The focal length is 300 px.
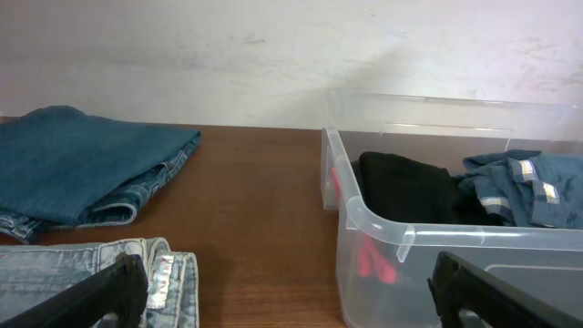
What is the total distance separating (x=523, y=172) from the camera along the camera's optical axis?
29.7cm

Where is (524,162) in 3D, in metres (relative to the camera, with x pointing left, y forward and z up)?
(-0.239, 0.303, 0.002)

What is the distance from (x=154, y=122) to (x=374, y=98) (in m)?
0.449

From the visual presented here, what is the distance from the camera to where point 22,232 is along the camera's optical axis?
11.70 inches

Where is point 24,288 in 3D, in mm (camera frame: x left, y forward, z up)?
(210, 229, -97)

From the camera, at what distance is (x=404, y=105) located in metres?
0.405

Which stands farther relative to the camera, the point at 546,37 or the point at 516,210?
the point at 546,37

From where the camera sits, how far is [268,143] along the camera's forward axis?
56.0cm

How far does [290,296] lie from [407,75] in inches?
19.18

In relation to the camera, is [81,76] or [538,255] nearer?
[538,255]

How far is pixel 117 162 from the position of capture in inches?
14.88

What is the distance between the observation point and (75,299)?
6.6cm

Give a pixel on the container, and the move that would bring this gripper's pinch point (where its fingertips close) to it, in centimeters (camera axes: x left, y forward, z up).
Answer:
[383,227], offset (-5.4, 8.1, -0.4)

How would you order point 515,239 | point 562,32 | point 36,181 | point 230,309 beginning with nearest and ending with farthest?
point 515,239, point 230,309, point 36,181, point 562,32

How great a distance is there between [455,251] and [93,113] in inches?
26.33

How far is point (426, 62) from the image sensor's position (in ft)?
1.885

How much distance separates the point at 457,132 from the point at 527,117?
97mm

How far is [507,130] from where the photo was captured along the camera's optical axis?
0.425m
